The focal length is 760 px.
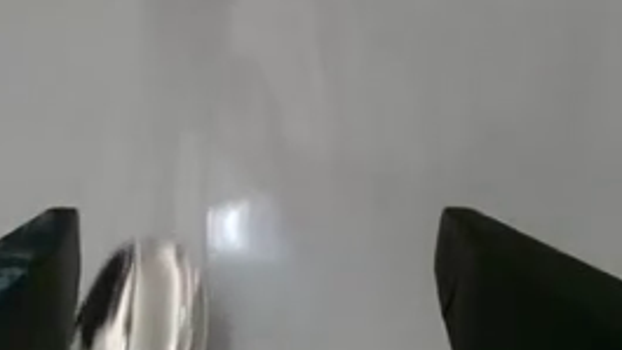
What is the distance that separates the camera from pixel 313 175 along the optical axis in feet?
0.775

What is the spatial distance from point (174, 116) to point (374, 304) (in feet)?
0.310

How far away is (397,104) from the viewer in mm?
247

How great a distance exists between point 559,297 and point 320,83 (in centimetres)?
18.0

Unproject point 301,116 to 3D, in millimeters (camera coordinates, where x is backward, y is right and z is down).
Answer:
(-250, -4, -19)

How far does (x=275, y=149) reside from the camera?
244 mm

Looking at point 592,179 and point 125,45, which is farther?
point 125,45

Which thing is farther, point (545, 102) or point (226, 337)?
point (545, 102)

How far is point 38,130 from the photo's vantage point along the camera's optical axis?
26.1 cm

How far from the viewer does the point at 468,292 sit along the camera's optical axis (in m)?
0.102

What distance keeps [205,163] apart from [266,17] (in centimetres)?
6.6

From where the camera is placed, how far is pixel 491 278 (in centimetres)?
9.6

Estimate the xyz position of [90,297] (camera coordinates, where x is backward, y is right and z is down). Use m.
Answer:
(-0.211, -0.063, 0.035)

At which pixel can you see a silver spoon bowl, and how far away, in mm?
[139, 348], 201 mm

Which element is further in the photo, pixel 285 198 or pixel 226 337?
pixel 285 198

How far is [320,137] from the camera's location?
24.4 centimetres

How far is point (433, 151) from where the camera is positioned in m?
0.236

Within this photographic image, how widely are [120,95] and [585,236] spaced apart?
15.4 cm
